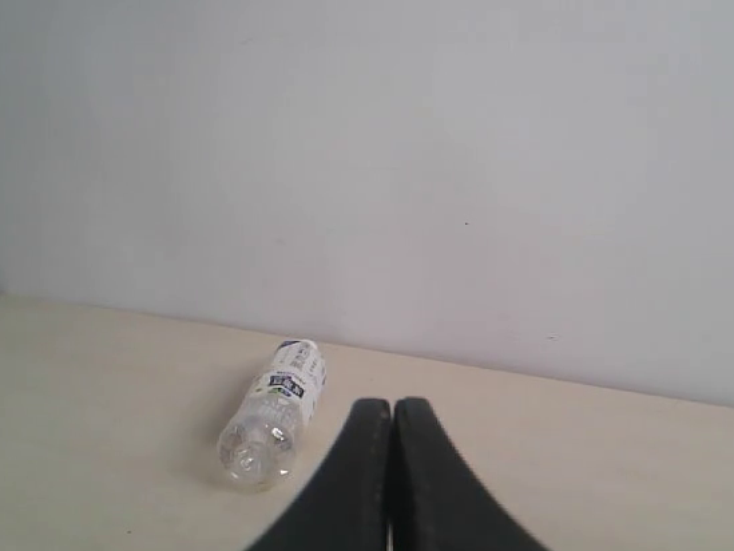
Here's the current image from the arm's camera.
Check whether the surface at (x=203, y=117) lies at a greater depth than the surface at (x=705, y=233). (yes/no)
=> Yes.
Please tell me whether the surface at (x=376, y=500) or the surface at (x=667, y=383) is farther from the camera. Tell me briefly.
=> I'd go with the surface at (x=667, y=383).
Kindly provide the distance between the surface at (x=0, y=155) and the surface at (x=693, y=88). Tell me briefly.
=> Best guess: 852 millimeters.
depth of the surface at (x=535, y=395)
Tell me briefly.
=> Around 681 millimeters.
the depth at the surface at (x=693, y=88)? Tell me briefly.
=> The depth is 575 millimeters.
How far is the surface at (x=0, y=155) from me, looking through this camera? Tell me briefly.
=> Roughly 913 millimeters.
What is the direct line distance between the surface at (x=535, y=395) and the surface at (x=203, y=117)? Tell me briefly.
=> Estimated: 486 millimeters.
